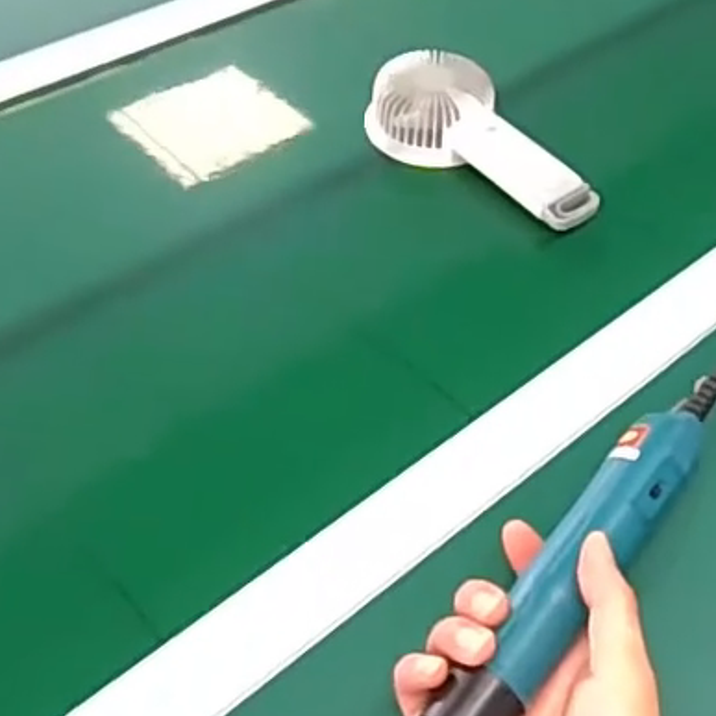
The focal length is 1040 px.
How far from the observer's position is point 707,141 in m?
1.406

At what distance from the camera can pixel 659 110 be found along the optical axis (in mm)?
1374

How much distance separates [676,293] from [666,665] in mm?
203

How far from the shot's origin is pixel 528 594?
42.1 cm

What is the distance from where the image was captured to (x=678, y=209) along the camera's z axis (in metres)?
1.453

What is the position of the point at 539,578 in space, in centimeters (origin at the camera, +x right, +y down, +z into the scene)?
(7.5, 8.8, 42.5)

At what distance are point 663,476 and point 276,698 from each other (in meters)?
0.188

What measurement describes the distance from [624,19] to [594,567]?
902 millimetres

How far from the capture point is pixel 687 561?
21.55 inches

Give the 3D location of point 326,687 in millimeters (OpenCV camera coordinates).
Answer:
(-11, 137, 454)

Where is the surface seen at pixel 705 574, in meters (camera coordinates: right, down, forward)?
(0.186, 0.114, 0.546)

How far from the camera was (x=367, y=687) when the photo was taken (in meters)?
0.452

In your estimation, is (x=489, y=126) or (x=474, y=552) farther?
(x=489, y=126)

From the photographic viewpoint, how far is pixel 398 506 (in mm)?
512

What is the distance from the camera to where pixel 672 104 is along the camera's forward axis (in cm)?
138.1

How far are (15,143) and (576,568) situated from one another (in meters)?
1.275

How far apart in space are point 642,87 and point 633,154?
0.331 ft

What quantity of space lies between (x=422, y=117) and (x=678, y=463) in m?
0.317

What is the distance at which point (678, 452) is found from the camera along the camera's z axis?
1.489 ft
